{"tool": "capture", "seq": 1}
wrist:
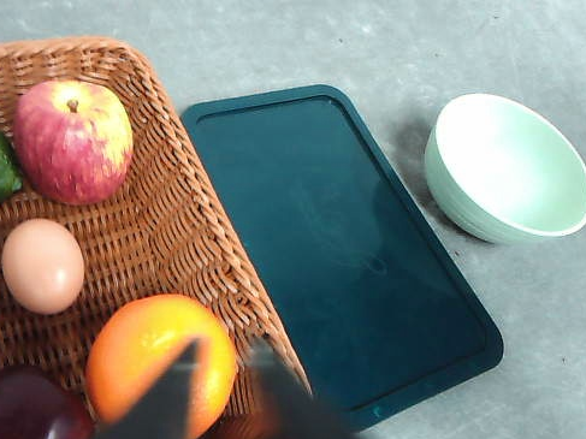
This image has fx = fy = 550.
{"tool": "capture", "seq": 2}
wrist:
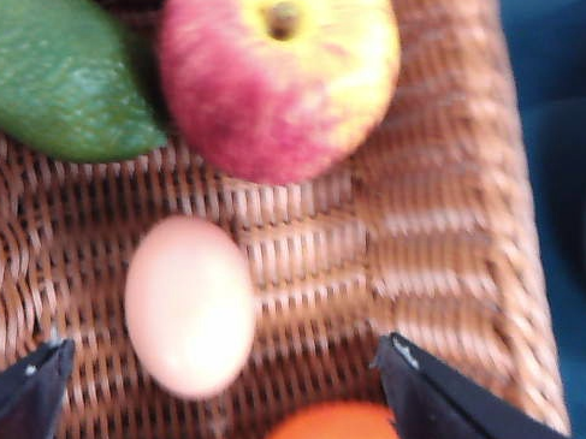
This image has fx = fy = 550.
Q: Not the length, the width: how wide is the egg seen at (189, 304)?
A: 42 millimetres
